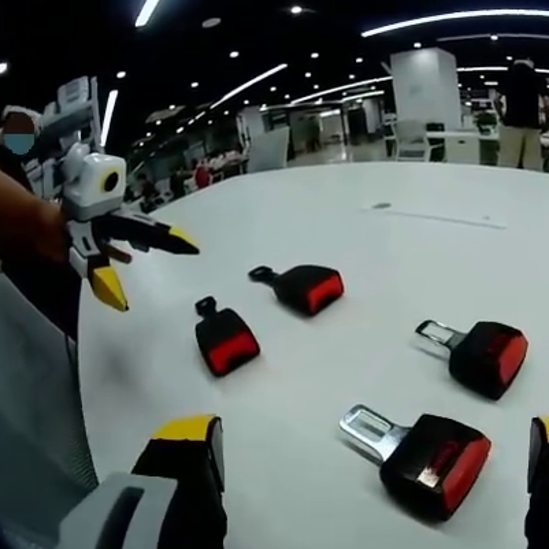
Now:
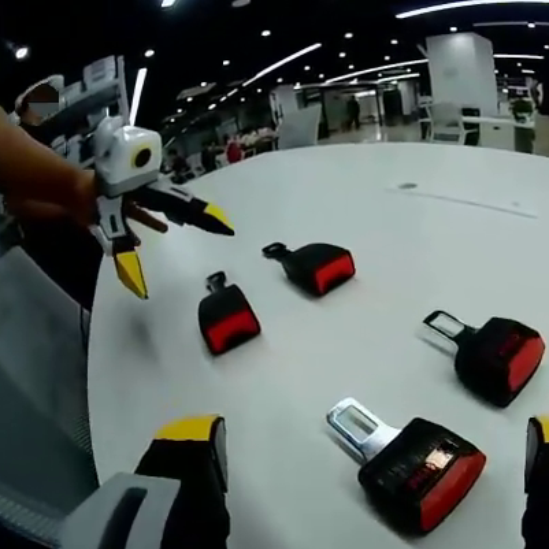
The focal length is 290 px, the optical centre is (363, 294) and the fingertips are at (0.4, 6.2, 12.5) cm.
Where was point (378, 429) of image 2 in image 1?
[389, 430]
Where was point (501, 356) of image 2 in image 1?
[490, 353]
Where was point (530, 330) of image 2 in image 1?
[513, 330]
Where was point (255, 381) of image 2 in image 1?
[261, 398]
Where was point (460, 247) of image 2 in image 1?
[439, 261]
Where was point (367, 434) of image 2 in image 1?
[380, 437]
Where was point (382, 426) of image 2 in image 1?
[393, 427]
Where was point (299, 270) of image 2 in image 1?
[288, 291]
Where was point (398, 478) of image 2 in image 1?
[418, 468]
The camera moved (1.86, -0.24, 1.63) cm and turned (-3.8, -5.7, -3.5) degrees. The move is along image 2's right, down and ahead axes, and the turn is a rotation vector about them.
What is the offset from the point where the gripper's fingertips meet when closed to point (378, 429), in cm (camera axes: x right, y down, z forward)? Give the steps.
In image 1: (389, 430)
Lens distortion: significant, but it mostly cancels in the depth
With the camera's turn undone = (389, 430) rotated by (3.8, 5.7, 3.5) degrees = (410, 411)
Disparity in x = 410 − 378 = 32 px
Pixels from centre = 410 − 363 = 47 px
Depth = (focal length × move right − pixels from centre × move ahead) / disparity = (290 × 1.86 − 47 × 1.63) / 32 = (539.4 − 76.61) / 32 = 462.79 / 32 = 14.5 cm
Right of the camera ≈ 0.8 cm
Down from the camera ≈ 7.2 cm
From the fingertips = (right, down, depth) − fingertips = (0.8, 7.2, 14.5) − (0.4, 6.2, 12.5) = (0.4, 1.0, 2.0) cm
Between the fingers? no
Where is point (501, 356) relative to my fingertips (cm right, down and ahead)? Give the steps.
In image 1: (490, 353)
Lens distortion: too large to triangulate
Depth by eye ≈ 15.2 cm
Right of the camera ≈ 8.0 cm
Down from the camera ≈ 3.6 cm
From the fingertips = (right, down, depth) − fingertips = (8.0, 3.6, 15.2) − (0.4, 6.2, 12.5) = (7.6, -2.6, 2.7) cm
Between the fingers? no
